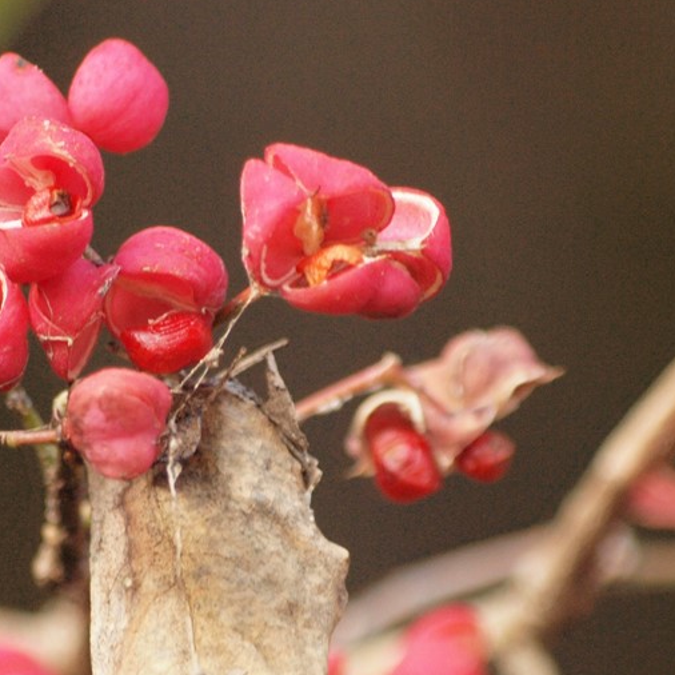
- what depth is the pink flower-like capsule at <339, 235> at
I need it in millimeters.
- 133 millimeters.
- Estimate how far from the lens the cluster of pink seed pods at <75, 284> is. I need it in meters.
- 0.129 meters.
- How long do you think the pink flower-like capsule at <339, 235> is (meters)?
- 0.012 meters.
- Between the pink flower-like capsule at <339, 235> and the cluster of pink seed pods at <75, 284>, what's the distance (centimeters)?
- 1.5 centimeters.
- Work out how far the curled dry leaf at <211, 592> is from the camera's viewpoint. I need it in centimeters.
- 12.9 centimeters.
